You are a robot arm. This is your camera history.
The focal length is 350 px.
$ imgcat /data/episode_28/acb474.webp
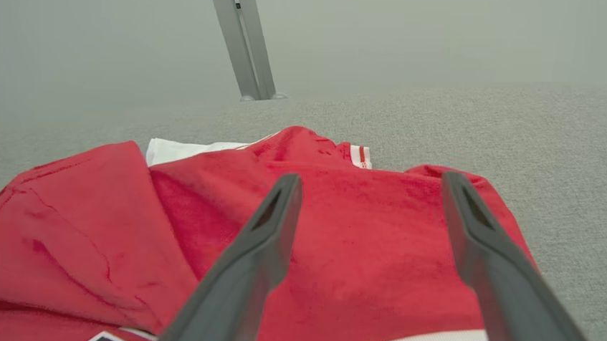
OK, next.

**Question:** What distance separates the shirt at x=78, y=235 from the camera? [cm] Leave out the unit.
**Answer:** 22.9

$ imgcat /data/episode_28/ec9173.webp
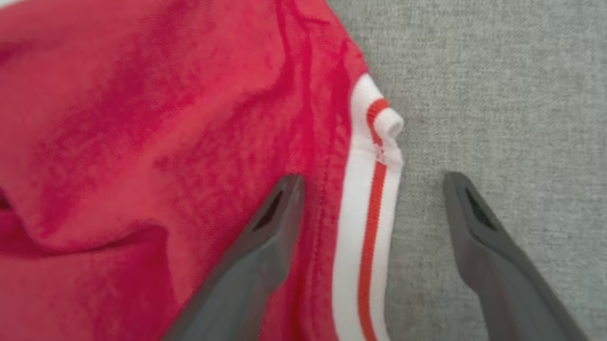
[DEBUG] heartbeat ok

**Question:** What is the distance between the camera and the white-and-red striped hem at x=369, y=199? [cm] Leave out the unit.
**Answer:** 9.6

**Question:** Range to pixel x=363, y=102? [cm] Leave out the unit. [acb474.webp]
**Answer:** 40.2

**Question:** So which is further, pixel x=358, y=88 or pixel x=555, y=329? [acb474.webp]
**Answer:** pixel x=358, y=88

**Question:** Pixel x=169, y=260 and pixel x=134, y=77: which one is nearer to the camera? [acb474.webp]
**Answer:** pixel x=169, y=260

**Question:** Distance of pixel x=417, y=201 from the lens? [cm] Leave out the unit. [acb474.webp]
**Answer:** 20.1

